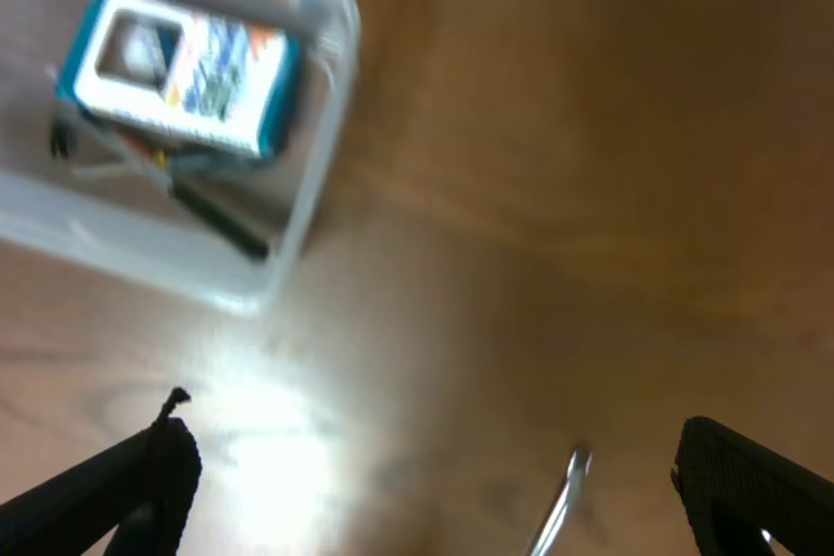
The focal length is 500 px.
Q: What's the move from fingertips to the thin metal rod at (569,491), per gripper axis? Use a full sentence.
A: The displacement from the fingertips to the thin metal rod at (569,491) in the end-effector frame is 11.2 cm right, 26.4 cm down and 23.2 cm forward.
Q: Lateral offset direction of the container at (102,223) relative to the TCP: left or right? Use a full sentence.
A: Horizontally, the container at (102,223) is offset from the gripper to the left.
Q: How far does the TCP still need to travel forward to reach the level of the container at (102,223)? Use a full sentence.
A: Moving straight along its axis, the tool tip reaches the level of the container at (102,223) after 28.2 cm.
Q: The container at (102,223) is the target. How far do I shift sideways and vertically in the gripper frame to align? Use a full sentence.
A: To center the container at (102,223) on the tool axis, the gripper moves 24.9 cm left and 4.8 cm down.
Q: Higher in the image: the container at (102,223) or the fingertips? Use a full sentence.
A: In the image, the container at (102,223) appears higher than the fingertips.
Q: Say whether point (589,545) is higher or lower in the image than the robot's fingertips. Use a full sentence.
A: Point (589,545) is lower in the image.
